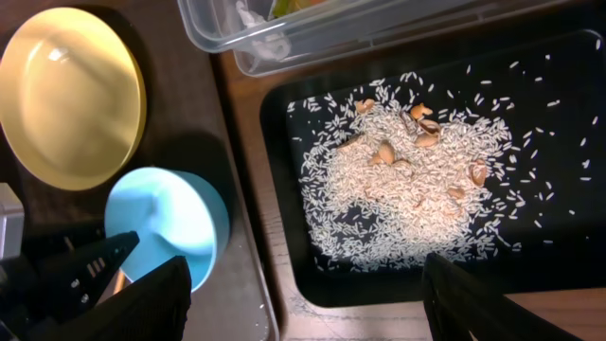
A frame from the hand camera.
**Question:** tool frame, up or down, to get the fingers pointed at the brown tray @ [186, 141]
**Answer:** down

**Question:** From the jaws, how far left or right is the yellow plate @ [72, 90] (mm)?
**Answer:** left 251 mm

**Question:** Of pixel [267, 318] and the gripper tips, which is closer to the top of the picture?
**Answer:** the gripper tips

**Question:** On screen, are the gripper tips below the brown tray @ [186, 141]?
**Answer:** yes

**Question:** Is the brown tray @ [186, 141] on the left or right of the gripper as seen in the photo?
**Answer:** left

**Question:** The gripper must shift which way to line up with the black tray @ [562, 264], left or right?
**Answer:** right

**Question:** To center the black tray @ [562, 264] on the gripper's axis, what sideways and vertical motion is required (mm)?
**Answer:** right 203 mm / down 94 mm

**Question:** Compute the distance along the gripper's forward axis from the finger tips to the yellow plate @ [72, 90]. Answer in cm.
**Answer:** 26 cm

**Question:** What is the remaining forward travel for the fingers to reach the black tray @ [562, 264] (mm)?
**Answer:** 113 mm

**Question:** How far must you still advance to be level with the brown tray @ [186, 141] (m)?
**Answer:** 0.22 m

